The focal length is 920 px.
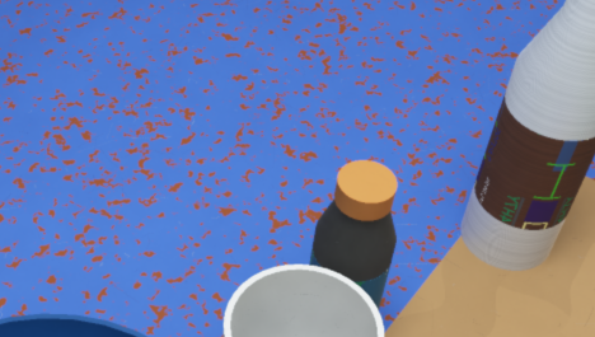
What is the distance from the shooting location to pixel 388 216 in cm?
47.3

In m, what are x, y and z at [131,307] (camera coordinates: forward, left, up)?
(0.555, 0.101, -0.085)

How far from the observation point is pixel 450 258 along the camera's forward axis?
1.993 ft

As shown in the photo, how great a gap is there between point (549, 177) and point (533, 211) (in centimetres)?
3.0

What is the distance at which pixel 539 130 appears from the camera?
525 millimetres

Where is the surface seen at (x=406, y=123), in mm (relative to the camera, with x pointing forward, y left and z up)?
(699, -81, 33)

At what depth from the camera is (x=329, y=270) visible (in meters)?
0.486

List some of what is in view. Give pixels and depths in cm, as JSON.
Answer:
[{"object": "bottle", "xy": [558, 102], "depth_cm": 50.9}]

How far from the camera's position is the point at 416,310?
574 mm

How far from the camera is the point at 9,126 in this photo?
65.8 centimetres

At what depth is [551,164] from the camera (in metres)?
0.538

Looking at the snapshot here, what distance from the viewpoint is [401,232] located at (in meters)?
0.620
